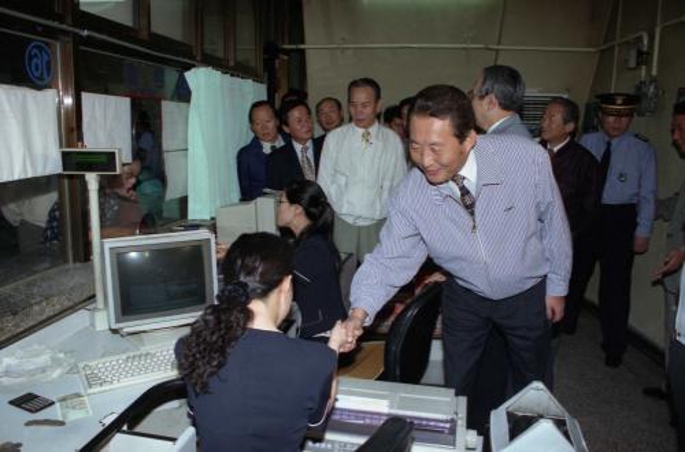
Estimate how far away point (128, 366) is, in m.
1.649
